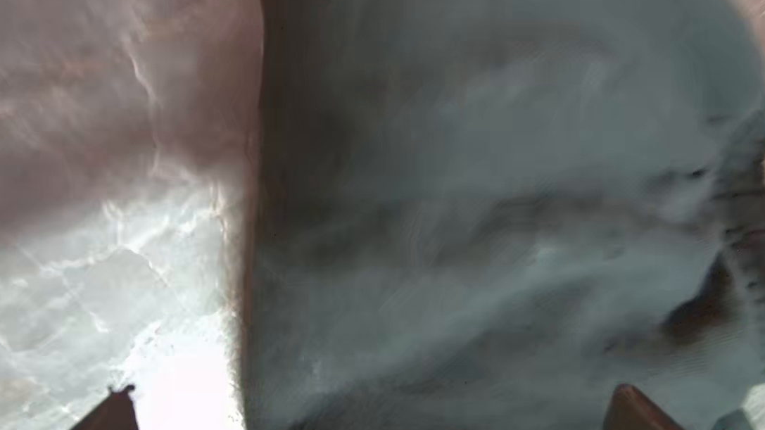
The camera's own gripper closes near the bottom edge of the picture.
1. How far up or down in the gripper frame must the TCP shift to be aligned with the black cloth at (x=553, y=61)?
Up: 4.5 centimetres.
2. Is it a move to the right to line the TCP up with the black cloth? Answer yes or no.
Yes.
3. Tell me how far into the scene the black cloth sits, measured from the camera.
Approximately 14.1 centimetres.
